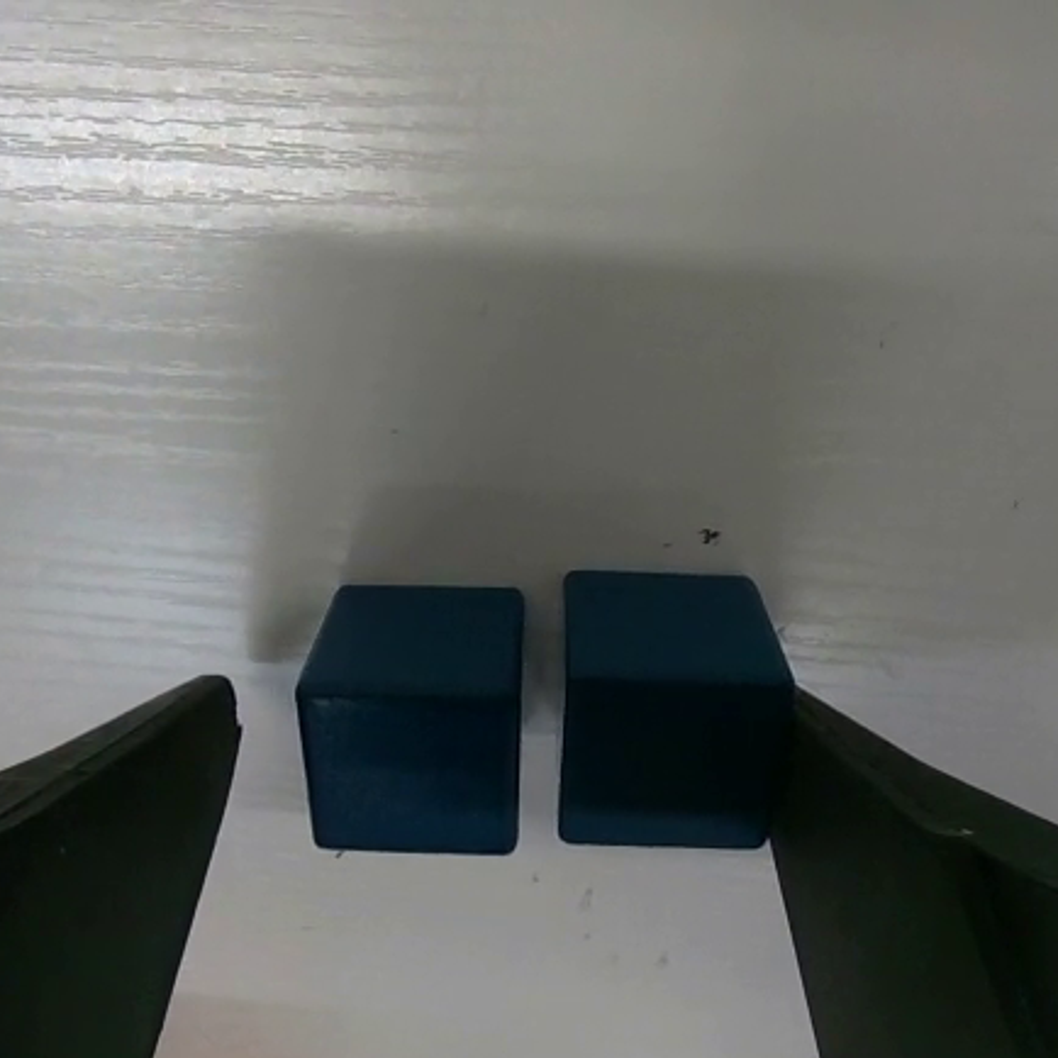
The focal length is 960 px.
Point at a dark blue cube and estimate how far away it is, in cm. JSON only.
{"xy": [413, 681], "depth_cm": 12.5}
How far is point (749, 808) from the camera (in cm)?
13.0
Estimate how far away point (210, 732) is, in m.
0.136
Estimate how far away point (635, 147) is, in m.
0.120
